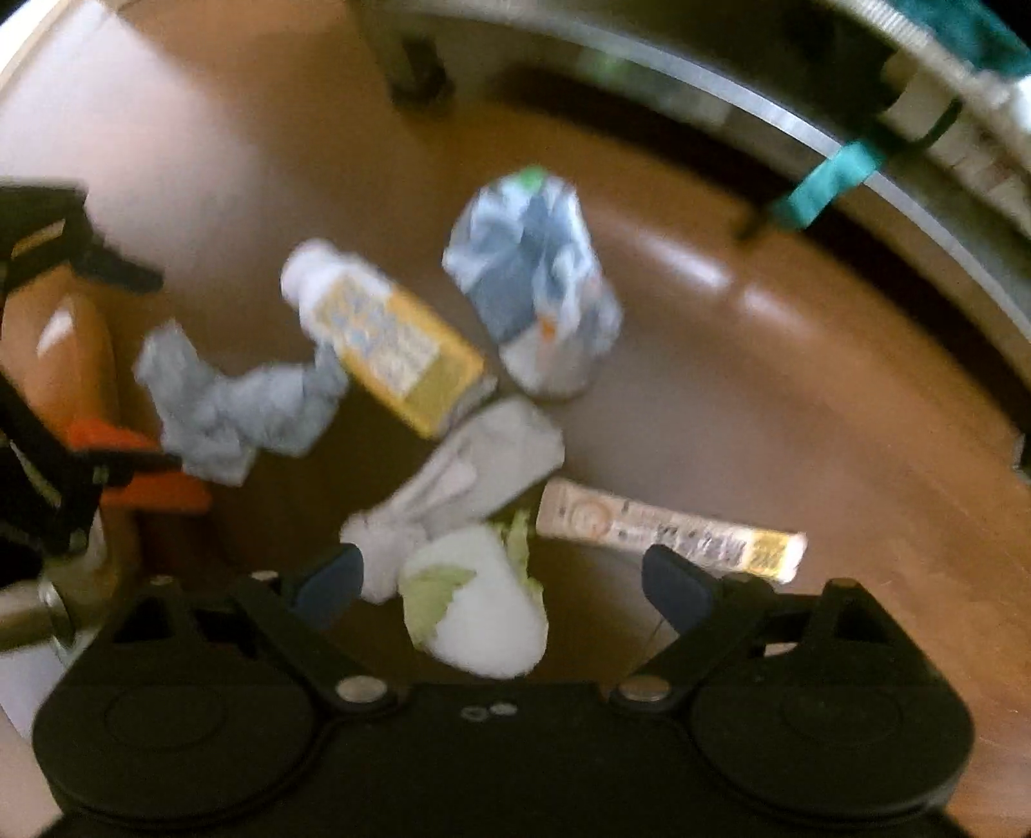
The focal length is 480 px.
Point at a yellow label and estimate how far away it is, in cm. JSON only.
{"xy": [380, 329], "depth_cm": 20.9}
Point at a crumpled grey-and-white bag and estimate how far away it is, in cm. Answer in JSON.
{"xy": [535, 285], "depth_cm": 21.3}
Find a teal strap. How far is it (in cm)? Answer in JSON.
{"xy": [831, 180], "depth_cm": 13.5}
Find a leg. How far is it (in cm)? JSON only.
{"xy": [412, 71], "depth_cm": 23.4}
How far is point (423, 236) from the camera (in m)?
0.259
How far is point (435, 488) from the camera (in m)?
0.230
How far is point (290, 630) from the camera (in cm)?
6.8
